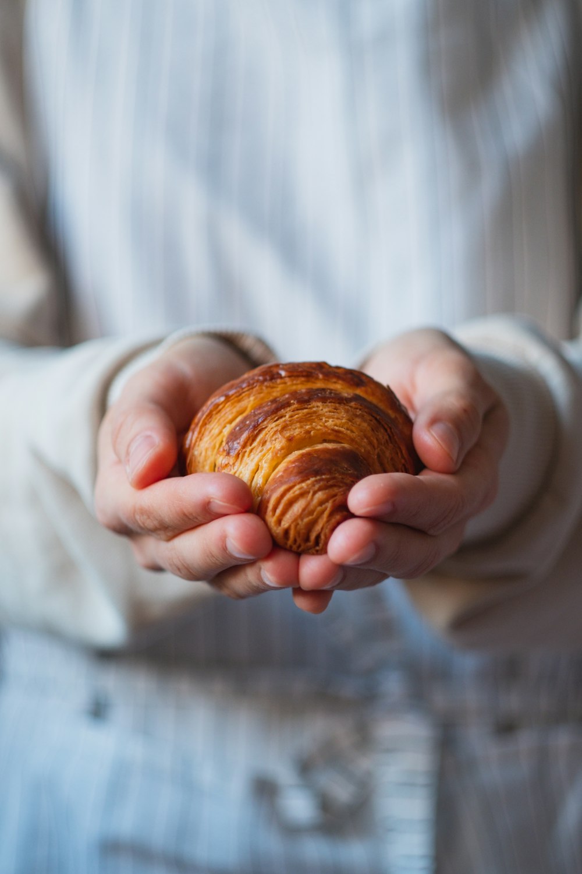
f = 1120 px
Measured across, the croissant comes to 3 inches.
